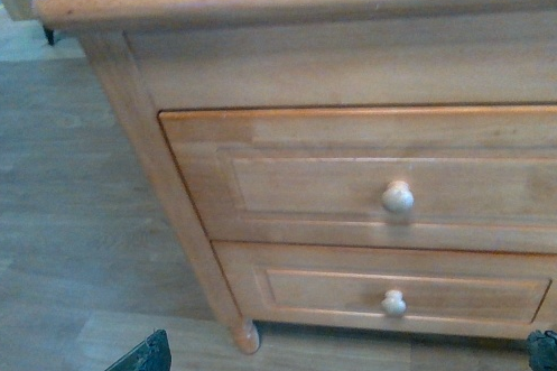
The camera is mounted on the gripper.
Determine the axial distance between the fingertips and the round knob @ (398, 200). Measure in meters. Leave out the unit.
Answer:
0.251
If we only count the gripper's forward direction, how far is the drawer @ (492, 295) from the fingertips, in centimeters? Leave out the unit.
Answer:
29.5
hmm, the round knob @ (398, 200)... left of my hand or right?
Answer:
right
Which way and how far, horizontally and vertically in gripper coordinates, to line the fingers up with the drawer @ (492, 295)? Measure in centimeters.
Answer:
18.2 right / 20.8 down
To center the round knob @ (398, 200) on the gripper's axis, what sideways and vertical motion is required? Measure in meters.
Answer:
0.064 right / 0.081 down
